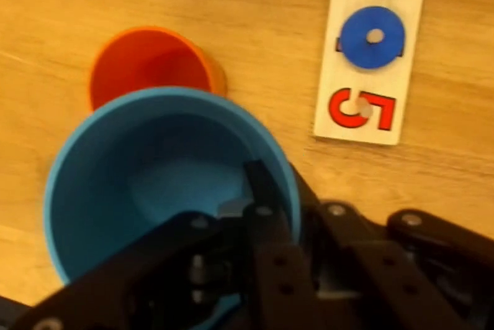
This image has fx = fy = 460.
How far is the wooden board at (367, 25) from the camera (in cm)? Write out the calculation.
Physical size ≈ 5.5 cm
Endpoints: (327, 20), (417, 32)
Size in the image = sqrt((417 - 327)^2 + (32 - 20)^2) = 91 px
Depth = focal length * physical size / size in the image = 460 * 5.5 / 91 = 27.8 cm
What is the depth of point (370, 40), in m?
0.271
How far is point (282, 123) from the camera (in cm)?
32.5
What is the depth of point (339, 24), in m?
0.294
